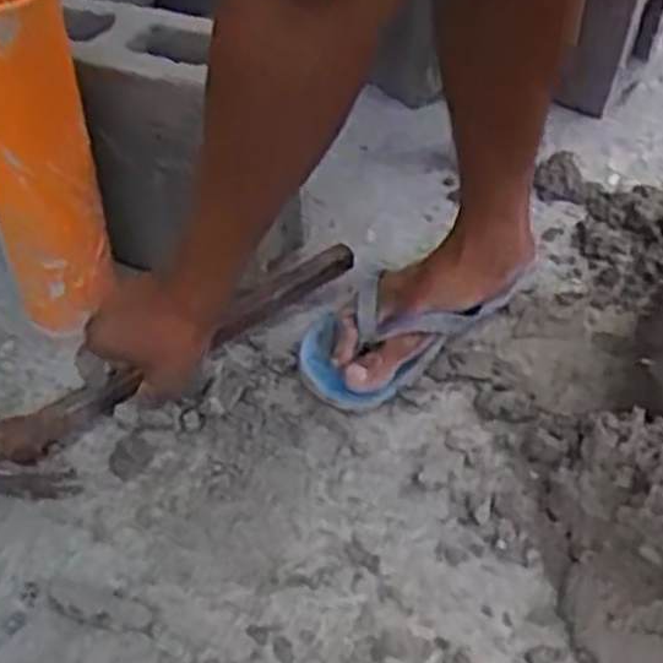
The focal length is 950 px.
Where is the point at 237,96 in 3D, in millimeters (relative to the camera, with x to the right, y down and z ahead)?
(-49, -121, 495)

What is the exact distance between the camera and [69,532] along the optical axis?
65.2 centimetres

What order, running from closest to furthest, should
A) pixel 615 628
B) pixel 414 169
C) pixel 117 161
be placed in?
pixel 615 628 < pixel 117 161 < pixel 414 169

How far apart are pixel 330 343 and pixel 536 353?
17.4 centimetres

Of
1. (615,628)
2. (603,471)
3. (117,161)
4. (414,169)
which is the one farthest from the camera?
(414,169)

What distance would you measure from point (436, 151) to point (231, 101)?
535mm

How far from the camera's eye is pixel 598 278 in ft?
2.814

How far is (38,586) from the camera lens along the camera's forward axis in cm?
61.9

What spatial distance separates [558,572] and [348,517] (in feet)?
0.483

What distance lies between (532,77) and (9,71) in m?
0.348

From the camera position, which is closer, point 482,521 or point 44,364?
point 482,521

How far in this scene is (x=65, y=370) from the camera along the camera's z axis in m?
0.756

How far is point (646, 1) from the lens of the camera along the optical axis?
99.0 cm

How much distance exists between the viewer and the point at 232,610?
61.6 centimetres

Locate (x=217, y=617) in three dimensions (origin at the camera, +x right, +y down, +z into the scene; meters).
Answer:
(-0.075, 0.188, 0.612)

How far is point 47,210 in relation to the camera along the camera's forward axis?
67.5 cm

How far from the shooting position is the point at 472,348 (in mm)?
795

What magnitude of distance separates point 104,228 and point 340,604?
13.32 inches

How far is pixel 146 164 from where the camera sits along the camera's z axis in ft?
2.466

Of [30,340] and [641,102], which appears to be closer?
[30,340]

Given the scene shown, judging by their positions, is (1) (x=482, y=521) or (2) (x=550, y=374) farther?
(2) (x=550, y=374)

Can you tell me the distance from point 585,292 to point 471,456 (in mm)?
218

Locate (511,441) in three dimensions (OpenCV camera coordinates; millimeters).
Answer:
(137, 84, 725)
